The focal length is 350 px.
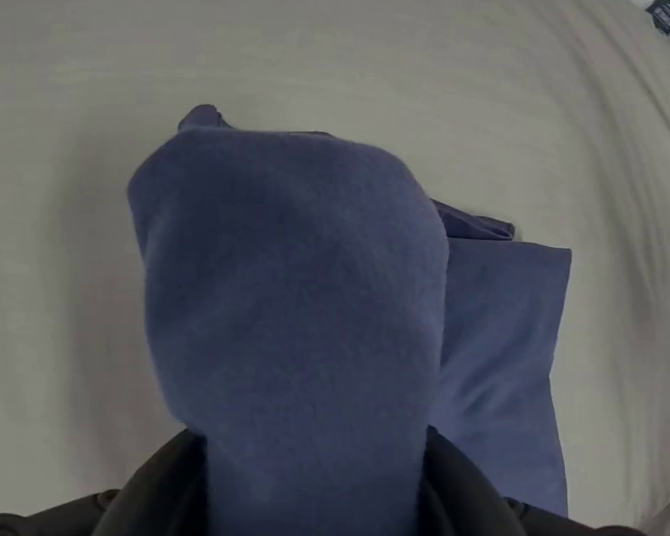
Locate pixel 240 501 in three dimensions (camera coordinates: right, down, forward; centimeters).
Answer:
(-2.0, 5.1, 6.5)

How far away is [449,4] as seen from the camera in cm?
24.9

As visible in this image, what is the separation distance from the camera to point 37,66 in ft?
0.486

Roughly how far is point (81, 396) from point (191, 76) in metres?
0.179

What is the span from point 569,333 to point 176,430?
241 mm

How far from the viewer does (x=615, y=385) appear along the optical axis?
21.0 cm

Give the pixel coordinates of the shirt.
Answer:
(285, 337)

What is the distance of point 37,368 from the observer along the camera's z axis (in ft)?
0.401

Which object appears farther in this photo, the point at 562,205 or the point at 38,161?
the point at 562,205

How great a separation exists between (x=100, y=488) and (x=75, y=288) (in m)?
0.096

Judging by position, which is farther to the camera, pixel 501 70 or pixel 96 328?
pixel 501 70

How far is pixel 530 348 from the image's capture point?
18.9 cm

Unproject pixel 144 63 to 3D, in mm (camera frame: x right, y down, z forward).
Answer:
(-112, -123, 167)

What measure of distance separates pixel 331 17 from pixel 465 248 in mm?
182

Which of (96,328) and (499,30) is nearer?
(96,328)

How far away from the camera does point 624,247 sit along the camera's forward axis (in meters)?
0.240

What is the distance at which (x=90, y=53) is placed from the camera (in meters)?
0.159

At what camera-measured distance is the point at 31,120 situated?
14.3 centimetres
